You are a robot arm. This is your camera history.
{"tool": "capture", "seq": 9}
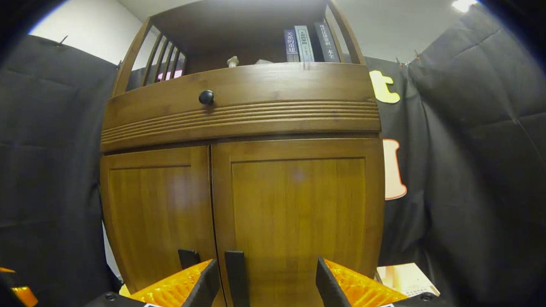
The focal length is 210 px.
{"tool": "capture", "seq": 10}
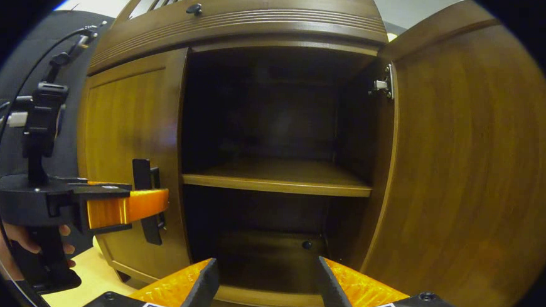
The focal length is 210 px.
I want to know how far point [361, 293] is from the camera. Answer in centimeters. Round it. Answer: about 8 centimeters
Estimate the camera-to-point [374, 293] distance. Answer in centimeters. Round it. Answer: about 7 centimeters
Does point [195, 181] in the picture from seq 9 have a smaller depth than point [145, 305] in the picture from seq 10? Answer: no
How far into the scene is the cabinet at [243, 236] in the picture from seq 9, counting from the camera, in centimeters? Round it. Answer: about 30 centimeters
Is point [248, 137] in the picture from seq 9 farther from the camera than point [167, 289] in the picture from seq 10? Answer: yes
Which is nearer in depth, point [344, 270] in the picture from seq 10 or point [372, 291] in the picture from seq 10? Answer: point [372, 291] in the picture from seq 10
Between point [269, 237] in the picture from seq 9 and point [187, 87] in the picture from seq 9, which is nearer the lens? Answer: point [269, 237] in the picture from seq 9
